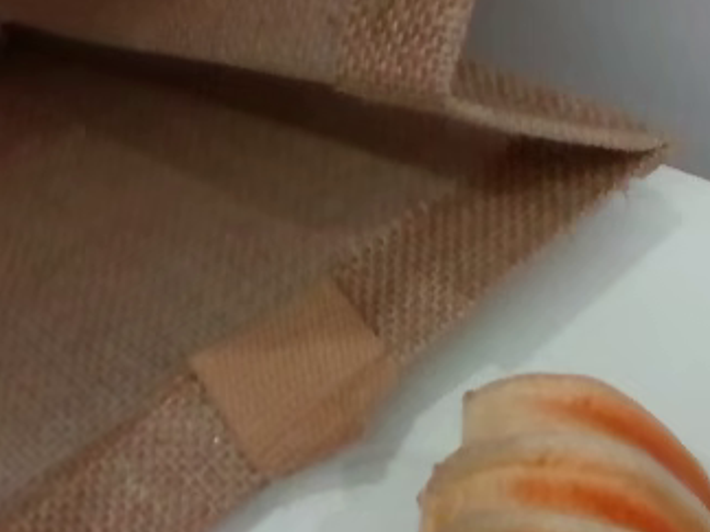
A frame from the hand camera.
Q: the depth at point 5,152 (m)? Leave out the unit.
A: 0.303
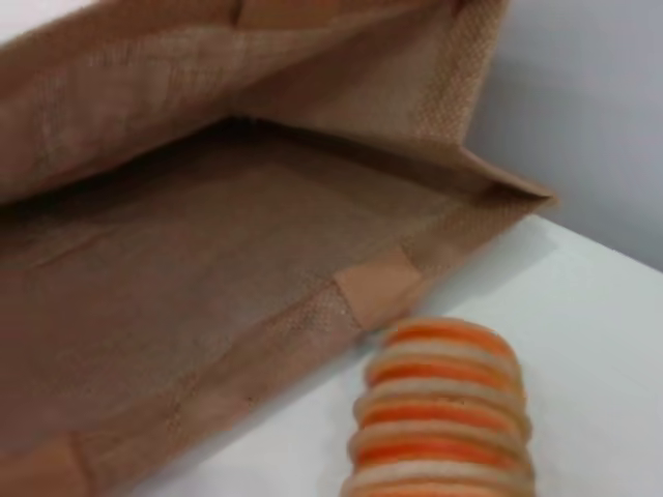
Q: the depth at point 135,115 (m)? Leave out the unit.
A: 0.252
